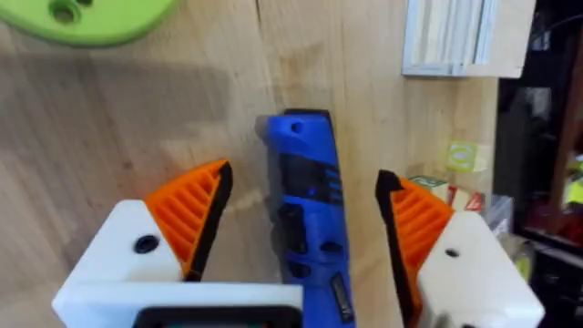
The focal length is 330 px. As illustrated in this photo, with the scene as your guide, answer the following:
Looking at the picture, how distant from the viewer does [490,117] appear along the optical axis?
0.408 metres

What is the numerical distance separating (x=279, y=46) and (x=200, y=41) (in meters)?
0.050

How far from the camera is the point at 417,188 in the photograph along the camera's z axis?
0.609 ft

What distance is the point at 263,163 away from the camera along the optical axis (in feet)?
0.717

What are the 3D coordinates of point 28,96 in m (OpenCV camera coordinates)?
(-0.112, -0.026, 0.139)

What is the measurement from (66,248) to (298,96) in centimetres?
15.5

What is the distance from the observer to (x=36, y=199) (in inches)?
5.86

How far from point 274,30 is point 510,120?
2.903 meters

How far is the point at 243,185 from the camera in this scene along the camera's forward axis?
213mm

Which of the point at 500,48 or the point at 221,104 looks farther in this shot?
the point at 500,48

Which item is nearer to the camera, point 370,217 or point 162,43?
point 162,43

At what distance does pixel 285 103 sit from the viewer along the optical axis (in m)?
0.219

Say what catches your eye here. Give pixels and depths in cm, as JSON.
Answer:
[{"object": "blue screwdriver", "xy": [305, 229], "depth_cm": 20.4}]

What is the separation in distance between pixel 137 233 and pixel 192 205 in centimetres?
3.0

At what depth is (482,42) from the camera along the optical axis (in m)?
0.260

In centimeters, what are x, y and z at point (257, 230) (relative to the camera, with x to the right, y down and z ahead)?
(-2.6, 4.9, 22.7)

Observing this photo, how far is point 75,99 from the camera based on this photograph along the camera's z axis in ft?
0.490

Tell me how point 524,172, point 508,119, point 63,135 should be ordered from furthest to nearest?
point 524,172, point 508,119, point 63,135
